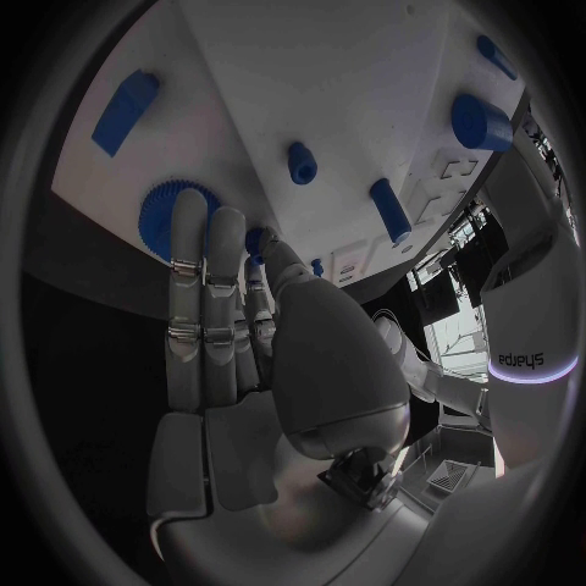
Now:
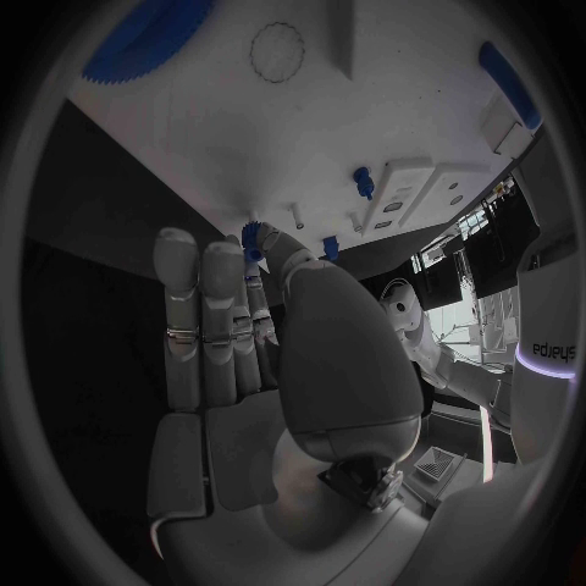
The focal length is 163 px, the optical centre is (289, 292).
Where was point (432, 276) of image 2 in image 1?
[429, 292]
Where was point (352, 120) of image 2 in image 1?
[299, 246]
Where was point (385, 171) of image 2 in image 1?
[332, 256]
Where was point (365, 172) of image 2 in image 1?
[317, 262]
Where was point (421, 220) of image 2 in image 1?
[383, 266]
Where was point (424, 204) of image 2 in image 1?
[376, 260]
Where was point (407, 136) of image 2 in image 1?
[340, 237]
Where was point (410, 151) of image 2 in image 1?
[347, 242]
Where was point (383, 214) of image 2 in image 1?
[342, 274]
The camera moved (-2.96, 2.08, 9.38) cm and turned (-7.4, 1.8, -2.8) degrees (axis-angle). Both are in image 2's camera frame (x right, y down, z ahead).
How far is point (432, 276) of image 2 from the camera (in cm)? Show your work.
In image 1: (429, 292)
Lens distortion: too large to triangulate
Estimated depth ≈ 120.7 cm
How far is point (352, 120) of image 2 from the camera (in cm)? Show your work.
In image 1: (299, 246)
Lens distortion: too large to triangulate
Estimated depth ≈ 7.3 cm
